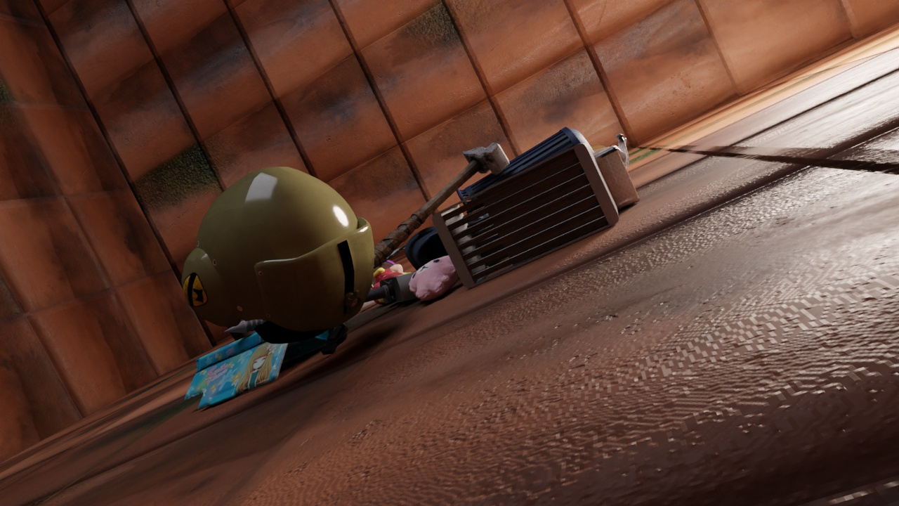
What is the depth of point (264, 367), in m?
0.99
